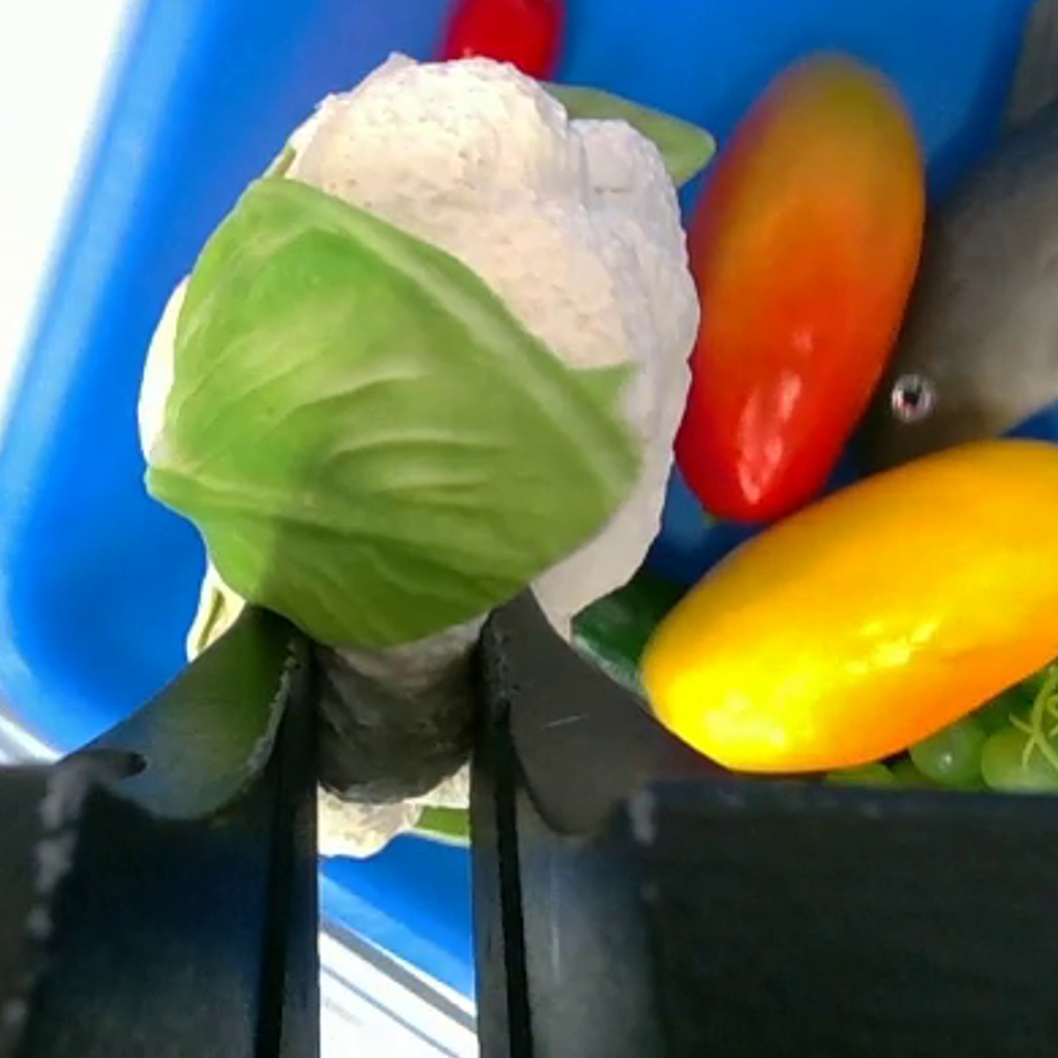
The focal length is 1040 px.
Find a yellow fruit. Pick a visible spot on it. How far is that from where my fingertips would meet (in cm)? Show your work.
Where the fingertips would meet: at (375, 604), depth ≈ 14.9 cm
Yellow fruit: at (896, 600), depth ≈ 22.9 cm
Ahead = object depth - fingertip depth = 22.9 - 14.9 = 8.0 cm
Right of the fingertips ≈ 11.6 cm
Down from the fingertips ≈ 0.9 cm
Distance = sqrt(ahead^2 + right^2 + down^2) = sqrt(8.0^2 + 11.6^2 + 0.9^2) = 14.1 cm
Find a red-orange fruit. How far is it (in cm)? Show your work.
Pixel: (804, 275)
Opposite edges: (789, 514), (818, 57)
Size in pixels = sqrt((818 - 789)^2 + (514 - 57)^2) = 458 px
Physical size ≈ 11.3 cm
Depth = focal length * physical size / size in pixels = 1040 * 11.3 / 458 = 25.7 cm
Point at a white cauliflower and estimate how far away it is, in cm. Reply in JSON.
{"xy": [448, 359], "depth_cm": 10.6}
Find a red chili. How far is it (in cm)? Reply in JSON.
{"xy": [503, 14], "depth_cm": 26.6}
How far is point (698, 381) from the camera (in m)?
0.26
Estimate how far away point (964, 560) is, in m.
0.22
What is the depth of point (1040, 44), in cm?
24.7
